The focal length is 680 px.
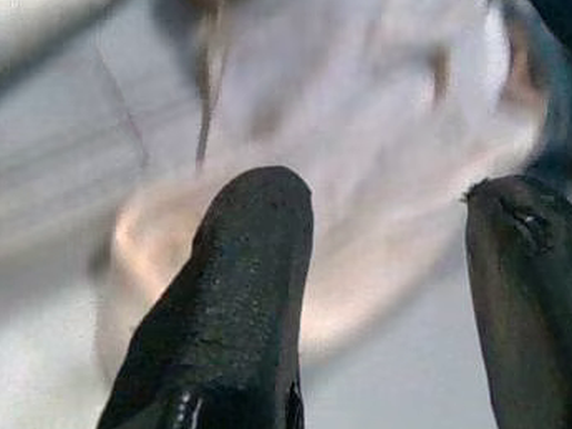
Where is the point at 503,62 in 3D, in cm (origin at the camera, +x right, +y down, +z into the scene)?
(9.5, -6.7, 28.8)

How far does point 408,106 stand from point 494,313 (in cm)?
20.1

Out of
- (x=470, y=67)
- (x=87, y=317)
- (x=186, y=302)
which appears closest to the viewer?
(x=186, y=302)

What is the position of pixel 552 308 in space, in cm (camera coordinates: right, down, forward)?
(2.7, 0.9, 6.7)

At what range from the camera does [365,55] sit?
0.870ft

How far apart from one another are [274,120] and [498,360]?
0.18 meters

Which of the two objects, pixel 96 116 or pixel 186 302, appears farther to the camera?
pixel 96 116

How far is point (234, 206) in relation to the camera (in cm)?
8.3

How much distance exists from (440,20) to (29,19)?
6.42 inches

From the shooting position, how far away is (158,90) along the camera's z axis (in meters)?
0.27

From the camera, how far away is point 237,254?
0.07 meters

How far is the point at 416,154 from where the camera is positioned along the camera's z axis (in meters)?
0.28

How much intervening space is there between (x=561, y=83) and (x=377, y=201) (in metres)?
0.11

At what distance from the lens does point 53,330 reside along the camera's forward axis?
23.6cm

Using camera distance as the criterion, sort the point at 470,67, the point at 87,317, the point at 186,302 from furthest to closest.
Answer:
the point at 470,67, the point at 87,317, the point at 186,302

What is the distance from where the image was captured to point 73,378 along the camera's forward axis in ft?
0.73

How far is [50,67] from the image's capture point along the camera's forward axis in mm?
270

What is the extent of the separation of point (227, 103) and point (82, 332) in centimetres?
9.5

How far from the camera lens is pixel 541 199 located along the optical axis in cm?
8.2

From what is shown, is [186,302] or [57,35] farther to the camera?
[57,35]

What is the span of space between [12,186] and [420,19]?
6.90 inches

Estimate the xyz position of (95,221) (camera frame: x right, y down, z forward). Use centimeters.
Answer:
(-7.0, 0.2, 25.8)

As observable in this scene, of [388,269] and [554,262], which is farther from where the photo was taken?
[388,269]
